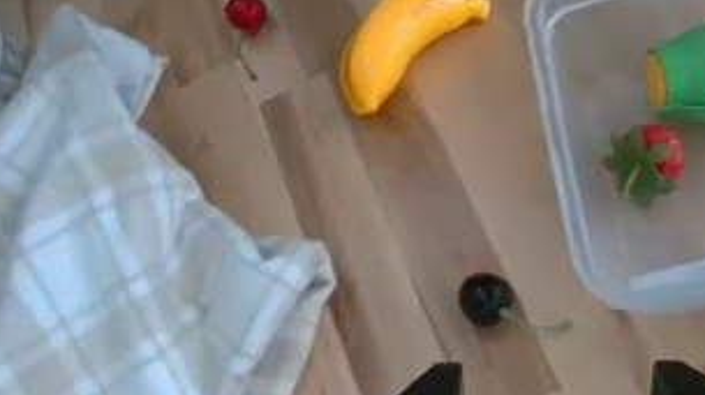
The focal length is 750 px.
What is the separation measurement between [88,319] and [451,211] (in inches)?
7.01

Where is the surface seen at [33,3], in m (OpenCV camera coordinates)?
(-0.211, -0.130, 0.569)

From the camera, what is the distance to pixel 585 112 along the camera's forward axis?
1.248ft

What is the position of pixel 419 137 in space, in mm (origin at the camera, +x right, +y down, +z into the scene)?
(38, -32, 411)

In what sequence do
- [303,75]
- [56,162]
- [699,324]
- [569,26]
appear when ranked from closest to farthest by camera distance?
[699,324]
[56,162]
[569,26]
[303,75]

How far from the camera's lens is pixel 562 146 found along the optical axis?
308 millimetres

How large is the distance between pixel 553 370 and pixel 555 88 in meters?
0.127

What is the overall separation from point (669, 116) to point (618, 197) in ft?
0.149

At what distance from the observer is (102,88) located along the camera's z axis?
390 millimetres

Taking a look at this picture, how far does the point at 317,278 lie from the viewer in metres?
0.374

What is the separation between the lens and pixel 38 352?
0.360 meters

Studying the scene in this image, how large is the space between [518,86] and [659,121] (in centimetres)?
7.9

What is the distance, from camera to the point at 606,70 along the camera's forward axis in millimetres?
387

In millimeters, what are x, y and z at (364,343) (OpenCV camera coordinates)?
(7, 71, 368)

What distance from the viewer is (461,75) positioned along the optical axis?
1.378 ft

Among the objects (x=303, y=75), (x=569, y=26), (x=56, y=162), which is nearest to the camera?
(x=56, y=162)

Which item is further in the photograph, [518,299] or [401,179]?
[401,179]

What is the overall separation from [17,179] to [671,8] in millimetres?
344

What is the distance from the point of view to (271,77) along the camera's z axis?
46.8 centimetres

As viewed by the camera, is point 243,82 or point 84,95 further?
point 243,82

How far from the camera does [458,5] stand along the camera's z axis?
42.2cm

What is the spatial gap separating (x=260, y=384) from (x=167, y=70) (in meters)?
0.223

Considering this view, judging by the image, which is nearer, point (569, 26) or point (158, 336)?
point (158, 336)
